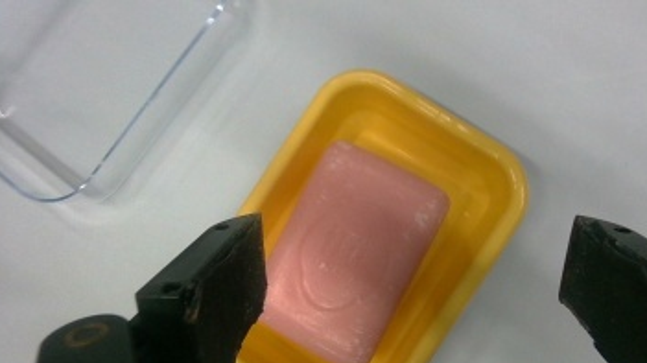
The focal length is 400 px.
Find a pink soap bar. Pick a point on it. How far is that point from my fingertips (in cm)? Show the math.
Where the fingertips would meet: at (405, 244), depth ≈ 11.2 cm
Pink soap bar: at (352, 253), depth ≈ 14.6 cm
Ahead = object depth − fingertip depth = 14.6 − 11.2 = 3.4 cm
Right of the fingertips ≈ -1.6 cm
Down from the fingertips ≈ 0.5 cm
Distance = √(ahead² + right² + down²) = √(3.4² + (-1.6)² + 0.5²) = 3.8 cm
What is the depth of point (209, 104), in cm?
19.7
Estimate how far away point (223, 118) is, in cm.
19.6
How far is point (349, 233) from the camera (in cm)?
14.7
